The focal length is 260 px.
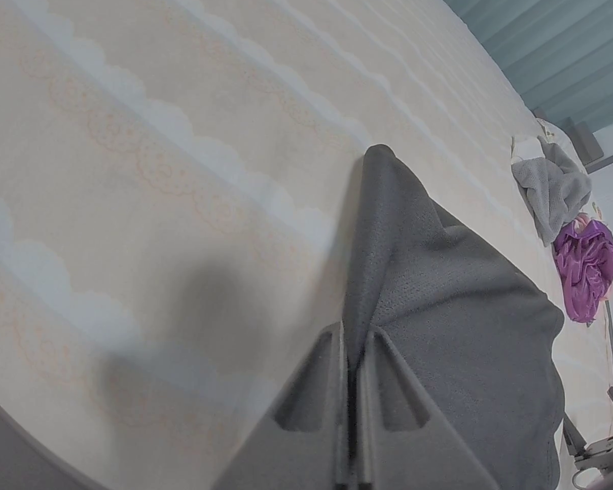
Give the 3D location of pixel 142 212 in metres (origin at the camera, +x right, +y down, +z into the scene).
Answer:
(-0.061, -0.010, 0.092)

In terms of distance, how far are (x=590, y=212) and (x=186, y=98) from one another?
1094mm

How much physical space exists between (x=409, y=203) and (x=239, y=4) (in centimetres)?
18.0

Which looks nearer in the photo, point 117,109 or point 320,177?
point 117,109

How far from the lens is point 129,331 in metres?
0.081

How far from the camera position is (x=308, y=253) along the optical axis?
122 mm

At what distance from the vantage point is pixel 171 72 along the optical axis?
10.7 centimetres

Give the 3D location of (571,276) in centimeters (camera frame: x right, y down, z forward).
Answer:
(43.0, 7.6, 30.8)

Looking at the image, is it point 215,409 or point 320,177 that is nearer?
point 215,409

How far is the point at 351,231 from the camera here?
13.7 cm

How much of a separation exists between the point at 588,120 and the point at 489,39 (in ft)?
2.900

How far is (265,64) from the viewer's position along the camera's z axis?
0.446 ft

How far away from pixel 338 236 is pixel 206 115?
0.087m

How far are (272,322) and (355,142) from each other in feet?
0.381

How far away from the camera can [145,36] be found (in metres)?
0.102

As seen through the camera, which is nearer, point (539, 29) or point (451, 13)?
point (451, 13)

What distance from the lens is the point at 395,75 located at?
0.211 meters

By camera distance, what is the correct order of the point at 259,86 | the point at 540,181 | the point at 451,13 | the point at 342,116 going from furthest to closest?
the point at 451,13 > the point at 540,181 > the point at 342,116 > the point at 259,86

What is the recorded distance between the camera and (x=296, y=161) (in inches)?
5.16

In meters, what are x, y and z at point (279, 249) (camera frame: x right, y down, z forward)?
(-0.012, 0.002, 0.116)

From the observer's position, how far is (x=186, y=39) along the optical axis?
11.4cm

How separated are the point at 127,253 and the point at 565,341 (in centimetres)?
53.2

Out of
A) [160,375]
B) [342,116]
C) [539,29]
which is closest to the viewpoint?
[160,375]
